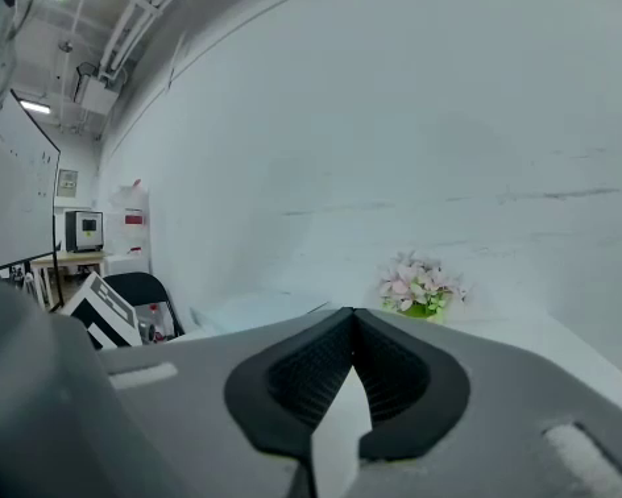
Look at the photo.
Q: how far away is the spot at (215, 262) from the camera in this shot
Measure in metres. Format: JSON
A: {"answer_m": 0.853}
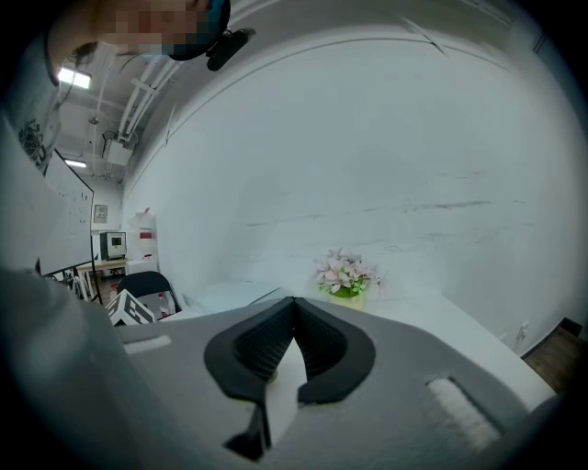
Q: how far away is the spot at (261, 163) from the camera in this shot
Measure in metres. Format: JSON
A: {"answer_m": 0.566}
